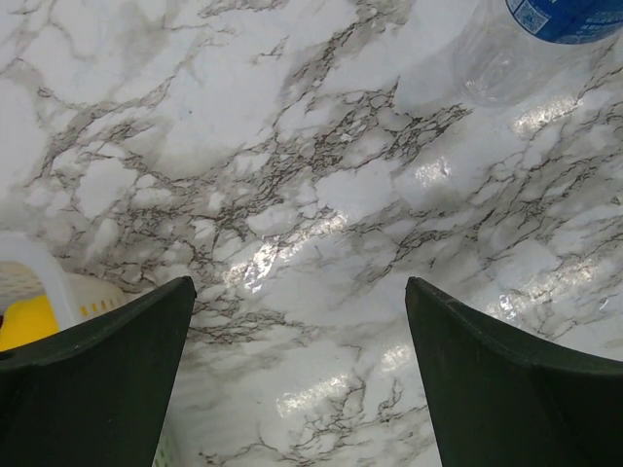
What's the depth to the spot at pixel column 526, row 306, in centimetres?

27.3 centimetres or so.

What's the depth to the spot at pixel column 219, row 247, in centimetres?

Approximately 30.1 centimetres.

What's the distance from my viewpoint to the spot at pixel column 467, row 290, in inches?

10.9 inches.

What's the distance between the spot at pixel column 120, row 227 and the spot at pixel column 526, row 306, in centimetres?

I'd say 32.0 centimetres.

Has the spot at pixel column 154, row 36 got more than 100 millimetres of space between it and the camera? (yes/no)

yes

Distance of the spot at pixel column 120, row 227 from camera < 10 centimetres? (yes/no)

no

